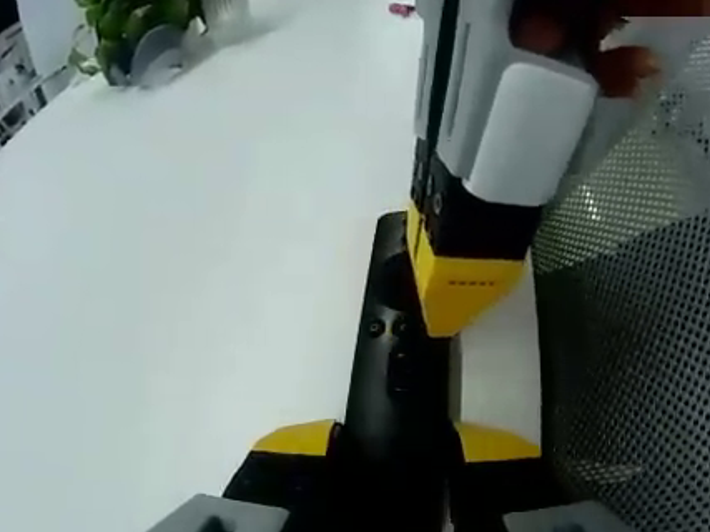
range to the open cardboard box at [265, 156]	open cardboard box not found
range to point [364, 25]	47.3 cm
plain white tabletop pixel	[130, 303]
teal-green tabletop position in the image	not in frame
